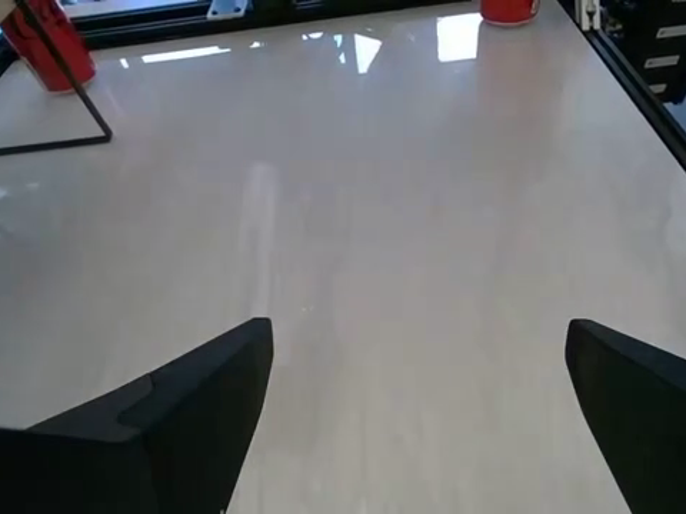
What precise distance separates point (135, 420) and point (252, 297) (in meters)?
0.275

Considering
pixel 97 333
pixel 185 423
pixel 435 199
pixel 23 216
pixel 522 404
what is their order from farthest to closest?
1. pixel 23 216
2. pixel 435 199
3. pixel 97 333
4. pixel 522 404
5. pixel 185 423

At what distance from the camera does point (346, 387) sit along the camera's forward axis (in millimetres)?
282

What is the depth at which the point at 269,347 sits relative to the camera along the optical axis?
0.107 metres

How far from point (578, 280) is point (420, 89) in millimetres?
265

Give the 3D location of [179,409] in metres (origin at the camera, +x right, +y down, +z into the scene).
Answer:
(-0.024, 0.023, 0.069)

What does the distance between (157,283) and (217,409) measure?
29.9 centimetres

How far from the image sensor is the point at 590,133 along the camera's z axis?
1.313ft

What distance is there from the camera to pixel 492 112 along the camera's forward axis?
0.438 meters

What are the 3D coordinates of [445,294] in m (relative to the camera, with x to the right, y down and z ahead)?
(0.070, 0.026, 0.315)

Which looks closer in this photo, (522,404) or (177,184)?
(522,404)

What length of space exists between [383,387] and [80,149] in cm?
40.7

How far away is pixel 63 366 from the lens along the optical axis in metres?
0.320

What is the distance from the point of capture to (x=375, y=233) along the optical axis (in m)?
0.358

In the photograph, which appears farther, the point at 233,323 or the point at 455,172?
the point at 455,172

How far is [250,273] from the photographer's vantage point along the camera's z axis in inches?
13.76

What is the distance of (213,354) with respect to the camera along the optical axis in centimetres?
8.6

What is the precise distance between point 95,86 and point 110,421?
61.4cm

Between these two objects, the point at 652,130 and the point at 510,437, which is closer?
the point at 510,437

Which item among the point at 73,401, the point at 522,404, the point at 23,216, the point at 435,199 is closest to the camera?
the point at 522,404

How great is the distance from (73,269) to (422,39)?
1.444 feet

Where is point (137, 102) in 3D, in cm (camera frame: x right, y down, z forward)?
(-23.1, -17.5, 53.0)

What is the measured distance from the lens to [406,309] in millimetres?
312
